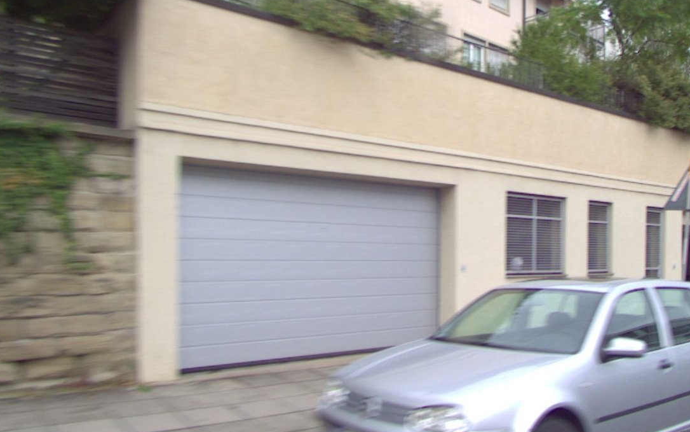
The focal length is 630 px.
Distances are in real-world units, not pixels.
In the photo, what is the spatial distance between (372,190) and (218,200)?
237 cm

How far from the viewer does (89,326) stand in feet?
21.9

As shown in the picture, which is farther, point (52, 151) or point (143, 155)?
point (143, 155)

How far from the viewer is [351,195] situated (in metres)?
9.10

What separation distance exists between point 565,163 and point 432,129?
10.8 ft

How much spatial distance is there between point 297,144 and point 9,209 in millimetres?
3233

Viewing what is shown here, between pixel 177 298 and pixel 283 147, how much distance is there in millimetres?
2166

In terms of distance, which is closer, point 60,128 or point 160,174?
point 60,128

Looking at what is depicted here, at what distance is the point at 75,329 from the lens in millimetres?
6588

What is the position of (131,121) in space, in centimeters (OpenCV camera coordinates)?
(-235, -100, 737)

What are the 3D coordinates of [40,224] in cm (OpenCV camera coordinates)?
(-299, 10, 659)

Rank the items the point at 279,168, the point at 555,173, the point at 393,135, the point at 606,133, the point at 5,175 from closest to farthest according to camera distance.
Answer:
the point at 5,175
the point at 279,168
the point at 393,135
the point at 555,173
the point at 606,133

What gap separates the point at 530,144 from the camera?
35.3ft

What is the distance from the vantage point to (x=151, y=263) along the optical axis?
23.2 ft

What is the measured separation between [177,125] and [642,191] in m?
9.80

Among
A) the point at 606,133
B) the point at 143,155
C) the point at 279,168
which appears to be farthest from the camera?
the point at 606,133

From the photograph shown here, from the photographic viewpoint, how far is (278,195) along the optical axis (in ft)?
27.7

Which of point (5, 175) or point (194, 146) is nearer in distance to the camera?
point (5, 175)

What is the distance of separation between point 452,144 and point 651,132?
19.5 ft

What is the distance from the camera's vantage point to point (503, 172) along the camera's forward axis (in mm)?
10288

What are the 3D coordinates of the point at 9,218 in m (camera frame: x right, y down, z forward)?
(-3.21, 0.04, 6.44)

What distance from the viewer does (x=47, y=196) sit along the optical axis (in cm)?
662

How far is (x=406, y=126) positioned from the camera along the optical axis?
9.16m
